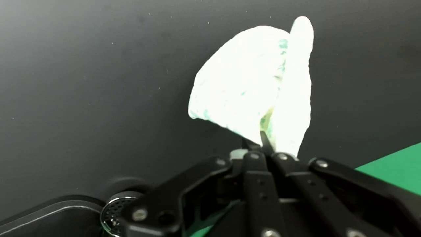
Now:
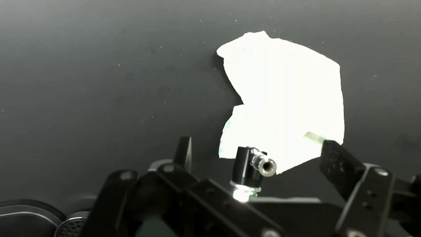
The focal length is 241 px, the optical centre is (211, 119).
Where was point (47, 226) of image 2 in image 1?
[90, 214]
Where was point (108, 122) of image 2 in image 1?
[119, 104]
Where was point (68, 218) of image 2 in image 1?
[107, 202]
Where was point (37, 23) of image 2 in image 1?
[18, 19]
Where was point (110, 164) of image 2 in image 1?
[131, 144]
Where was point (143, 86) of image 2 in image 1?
[142, 59]
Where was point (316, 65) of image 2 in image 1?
out of view
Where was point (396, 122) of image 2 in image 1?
[396, 34]
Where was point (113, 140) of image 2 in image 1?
[128, 120]
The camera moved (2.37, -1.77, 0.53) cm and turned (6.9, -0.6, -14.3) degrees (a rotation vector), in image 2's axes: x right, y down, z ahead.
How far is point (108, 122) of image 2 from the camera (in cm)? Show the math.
Match in image 1: (119, 104)
Lens distortion: small
With the camera's turn undone = (119, 104) rotated by (-6.9, 0.6, 14.3) degrees = (125, 111)
Disparity in x = 125 - 108 = 17 px
Pixels from centre = 125 - 211 = -86 px
Depth = (focal length * move right - pixels from centre * move ahead) / disparity = (241 * 2.37 - (-86) * 0.53) / 17 = (571.17 - (-45.58)) / 17 = 616.75 / 17 = 36.3 cm
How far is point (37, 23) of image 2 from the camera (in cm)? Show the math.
Match in image 1: (18, 19)
Lens distortion: small
With the camera's turn undone = (18, 19) rotated by (-6.9, 0.6, 14.3) degrees = (57, 11)
Disparity in x = 57 - 37 = 20 px
Pixels from centre = 57 - 211 = -154 px
Depth = (focal length * move right - pixels from centre * move ahead) / disparity = (241 * 2.37 - (-154) * 0.53) / 20 = (571.17 - (-81.62)) / 20 = 652.79 / 20 = 32.6 cm
